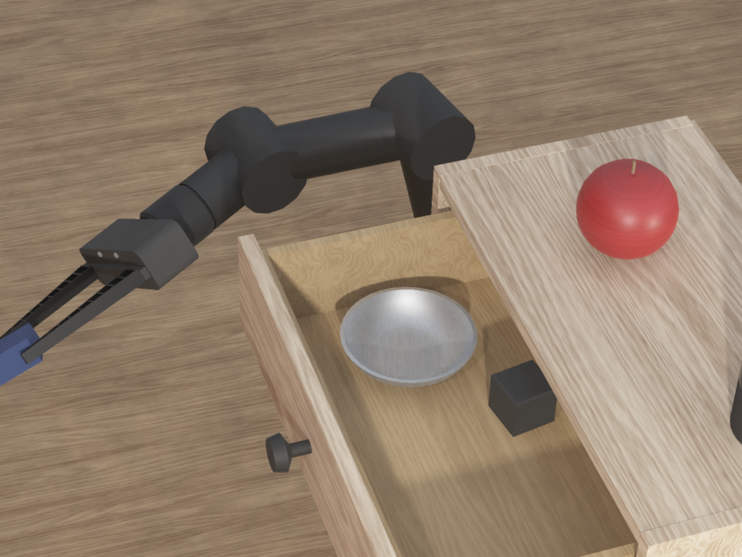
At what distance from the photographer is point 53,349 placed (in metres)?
2.092

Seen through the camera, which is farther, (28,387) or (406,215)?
(406,215)

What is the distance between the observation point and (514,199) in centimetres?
147.4

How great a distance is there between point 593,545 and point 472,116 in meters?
1.105

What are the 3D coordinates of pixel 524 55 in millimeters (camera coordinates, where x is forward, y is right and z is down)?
(2494, 192, -279)

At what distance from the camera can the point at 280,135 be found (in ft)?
5.554

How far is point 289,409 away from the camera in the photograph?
1405 millimetres

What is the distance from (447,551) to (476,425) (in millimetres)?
120

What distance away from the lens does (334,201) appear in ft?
7.473

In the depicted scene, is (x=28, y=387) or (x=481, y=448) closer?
(x=481, y=448)

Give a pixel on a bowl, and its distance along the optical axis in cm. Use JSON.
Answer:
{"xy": [408, 336], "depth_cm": 150.1}

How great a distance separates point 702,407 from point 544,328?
12.4cm

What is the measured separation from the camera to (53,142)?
7.693ft

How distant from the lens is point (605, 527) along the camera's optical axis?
137.3cm

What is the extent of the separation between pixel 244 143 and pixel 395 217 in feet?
1.939

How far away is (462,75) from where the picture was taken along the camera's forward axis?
246.1cm

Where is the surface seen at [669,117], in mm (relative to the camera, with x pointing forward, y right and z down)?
(2408, 361, -194)

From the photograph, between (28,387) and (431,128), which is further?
(28,387)
